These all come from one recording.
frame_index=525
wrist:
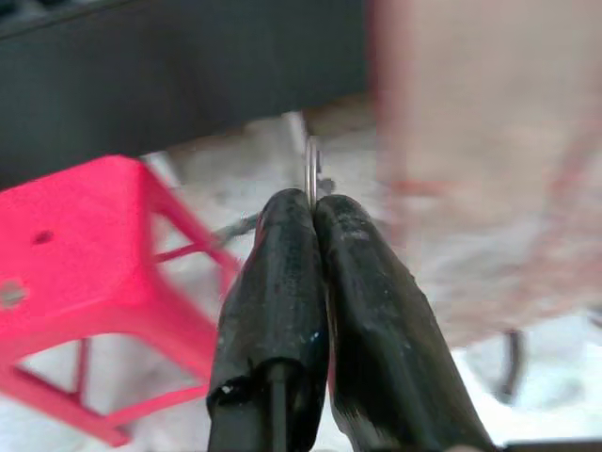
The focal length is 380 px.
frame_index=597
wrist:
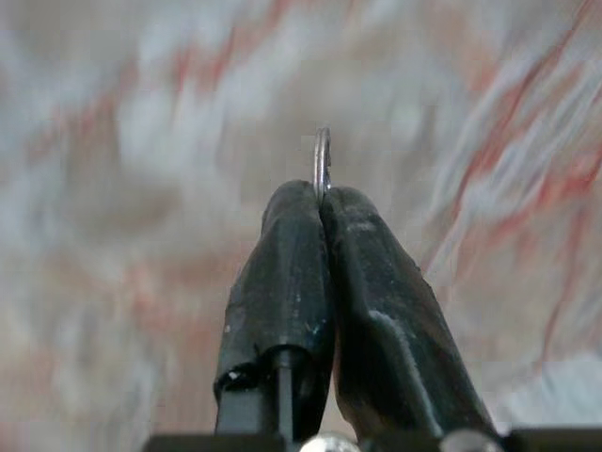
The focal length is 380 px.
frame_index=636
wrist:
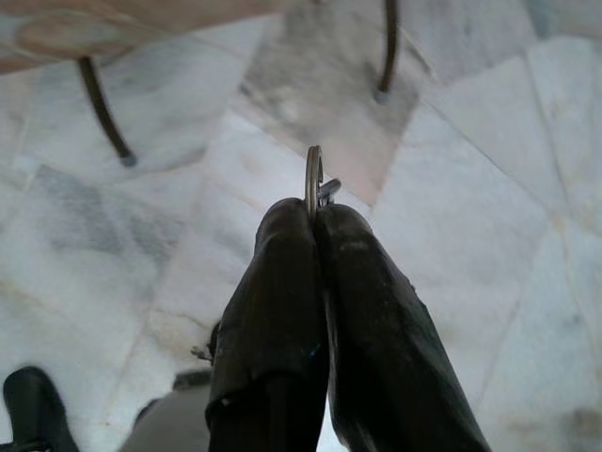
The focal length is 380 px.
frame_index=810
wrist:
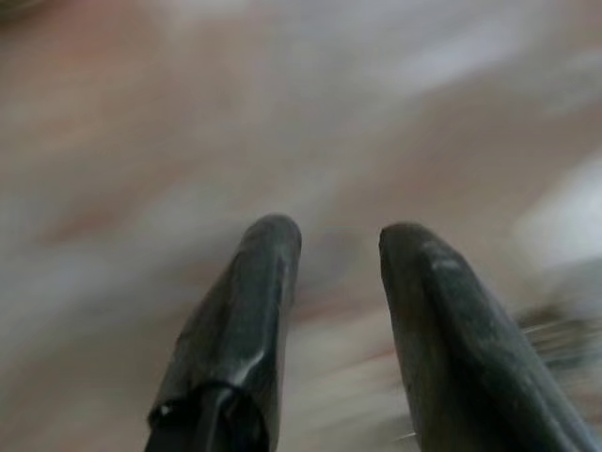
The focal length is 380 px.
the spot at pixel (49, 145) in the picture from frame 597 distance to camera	191 mm
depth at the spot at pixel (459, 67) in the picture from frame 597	243 mm
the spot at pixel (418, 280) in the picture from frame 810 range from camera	69 mm
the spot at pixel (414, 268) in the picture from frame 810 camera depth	72 mm
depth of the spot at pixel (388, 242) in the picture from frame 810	89 mm
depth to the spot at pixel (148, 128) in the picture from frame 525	899 mm
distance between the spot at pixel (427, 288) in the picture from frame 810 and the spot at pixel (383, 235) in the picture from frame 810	28 mm
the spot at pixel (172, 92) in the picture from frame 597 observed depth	195 mm
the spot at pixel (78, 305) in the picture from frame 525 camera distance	442 mm
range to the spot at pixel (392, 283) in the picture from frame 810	80 mm
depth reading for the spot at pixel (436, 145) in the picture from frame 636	714 mm
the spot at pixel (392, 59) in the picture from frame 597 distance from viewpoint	225 mm
